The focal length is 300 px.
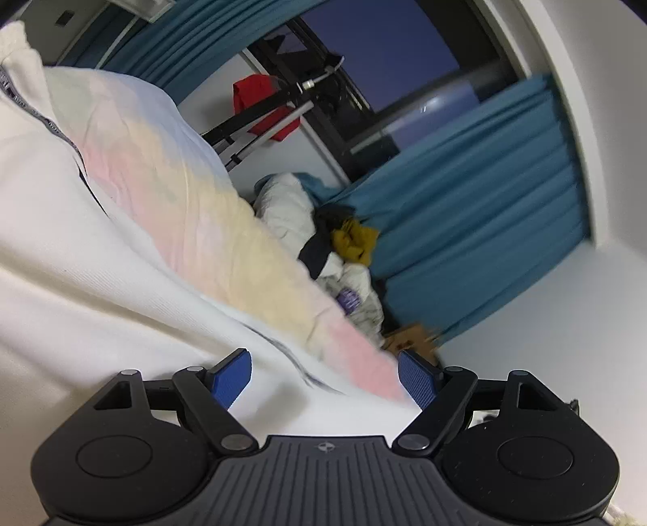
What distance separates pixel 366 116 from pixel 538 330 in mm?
1820

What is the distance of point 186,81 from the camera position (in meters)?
1.21

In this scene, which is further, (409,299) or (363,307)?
(409,299)

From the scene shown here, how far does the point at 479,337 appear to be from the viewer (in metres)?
2.02

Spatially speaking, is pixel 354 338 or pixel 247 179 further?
pixel 247 179

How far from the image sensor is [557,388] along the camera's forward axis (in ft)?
4.42

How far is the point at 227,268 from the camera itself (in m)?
0.40

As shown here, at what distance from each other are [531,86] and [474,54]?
1.445 ft

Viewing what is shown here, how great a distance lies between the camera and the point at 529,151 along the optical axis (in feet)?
5.07

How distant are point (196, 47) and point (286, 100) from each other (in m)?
0.95

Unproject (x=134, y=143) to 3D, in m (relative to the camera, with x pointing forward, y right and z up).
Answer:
(0.311, -0.257, 0.188)

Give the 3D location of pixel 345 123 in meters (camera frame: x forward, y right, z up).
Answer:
(1.644, 0.106, 0.975)

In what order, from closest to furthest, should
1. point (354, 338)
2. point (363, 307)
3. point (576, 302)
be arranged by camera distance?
point (354, 338)
point (363, 307)
point (576, 302)

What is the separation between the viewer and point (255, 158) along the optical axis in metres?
1.51

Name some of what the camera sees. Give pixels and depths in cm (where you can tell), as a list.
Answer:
- white garment (60, 283)
- pastel bedspread (170, 194): 34.7 cm

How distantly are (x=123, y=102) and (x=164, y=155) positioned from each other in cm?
11.8

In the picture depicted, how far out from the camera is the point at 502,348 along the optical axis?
1.82 meters

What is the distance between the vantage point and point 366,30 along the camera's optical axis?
1.36 meters
